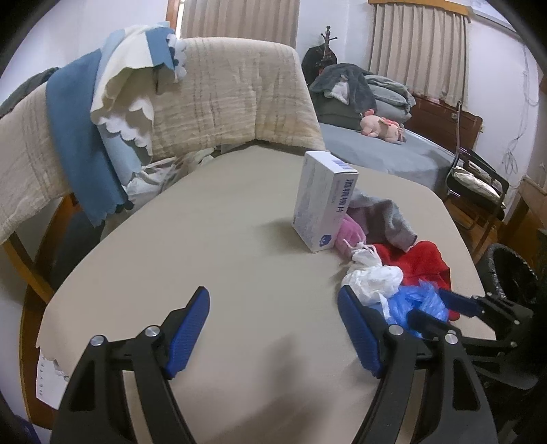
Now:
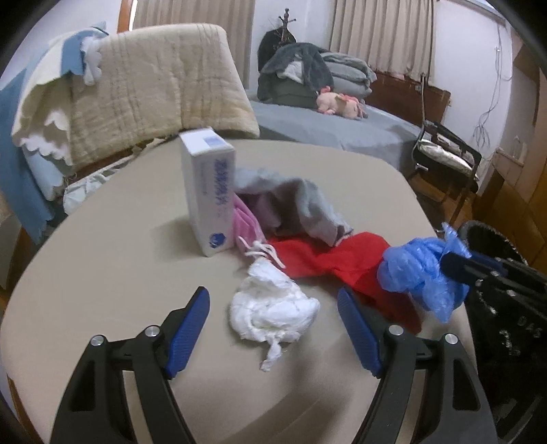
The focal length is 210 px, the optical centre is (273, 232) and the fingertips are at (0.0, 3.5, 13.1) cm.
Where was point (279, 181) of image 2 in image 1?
[376, 200]
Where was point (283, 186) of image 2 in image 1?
[378, 204]
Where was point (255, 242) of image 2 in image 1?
[360, 243]
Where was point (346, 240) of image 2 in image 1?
[412, 248]
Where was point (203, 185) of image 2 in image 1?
[333, 197]
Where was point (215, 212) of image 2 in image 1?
[332, 218]
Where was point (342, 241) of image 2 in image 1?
[410, 249]
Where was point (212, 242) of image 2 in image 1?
[321, 241]
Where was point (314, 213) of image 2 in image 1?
[397, 226]
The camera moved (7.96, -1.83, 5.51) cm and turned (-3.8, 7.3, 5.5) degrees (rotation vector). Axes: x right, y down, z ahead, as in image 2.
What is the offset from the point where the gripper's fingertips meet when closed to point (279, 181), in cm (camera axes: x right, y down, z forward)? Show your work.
In image 1: (376, 200)
Lens distortion: too large to triangulate
Depth by eye: about 17.2 cm
Right of the camera = (x - centre x) * depth / focal length = (279 - 273) * 17.2 / 210 = 0.5 cm
Down from the camera = (y - centre y) * depth / focal length = (181 - 232) * 17.2 / 210 = -4.2 cm
From the fingertips = (right, down, depth) - fingertips = (0.5, -4.2, 17.2) - (0.0, 3.5, 13.1) = (0.5, -7.7, 4.1) cm
Between the fingers? no
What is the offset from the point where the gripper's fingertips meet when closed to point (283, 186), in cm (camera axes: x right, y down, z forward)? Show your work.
In image 1: (378, 204)
Lens distortion: too large to triangulate
Depth by eye: about 17.4 cm
Right of the camera = (x - centre x) * depth / focal length = (283 - 273) * 17.4 / 210 = 0.8 cm
Down from the camera = (y - centre y) * depth / focal length = (186 - 232) * 17.4 / 210 = -3.8 cm
From the fingertips = (right, down, depth) - fingertips = (0.8, -3.8, 17.4) - (0.0, 3.5, 13.1) = (0.8, -7.3, 4.3) cm
Between the fingers? no
